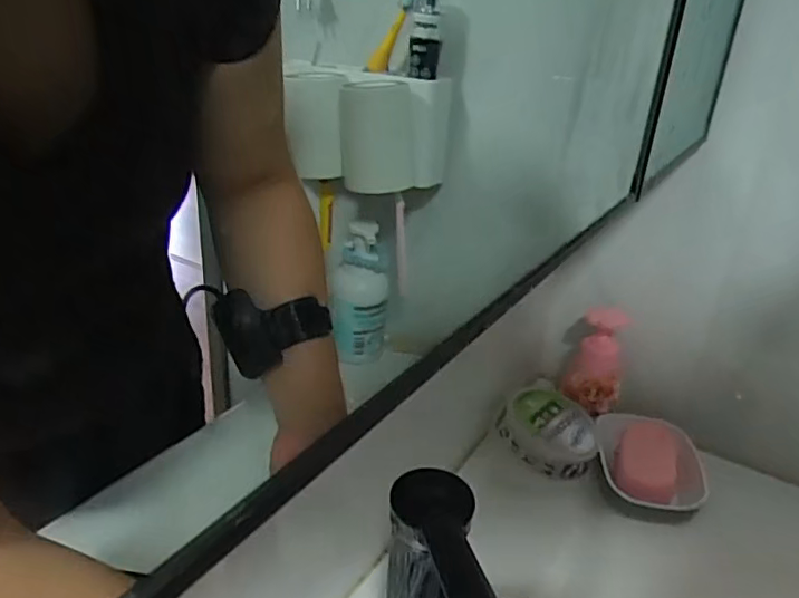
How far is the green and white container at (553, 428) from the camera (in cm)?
62.0
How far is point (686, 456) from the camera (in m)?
0.593
